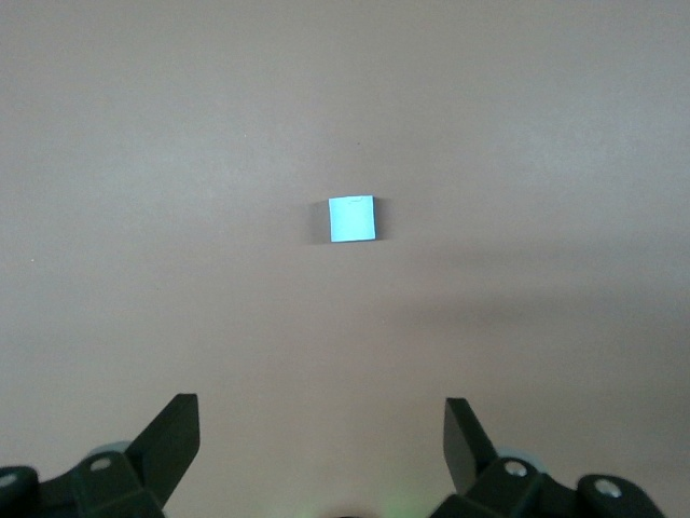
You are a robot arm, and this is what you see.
### check: width of the blue block < 0.08 m?
A. No
B. Yes
B.

### Find the distance between the blue block and the camera.
A. 1.080 m
B. 0.579 m
B.

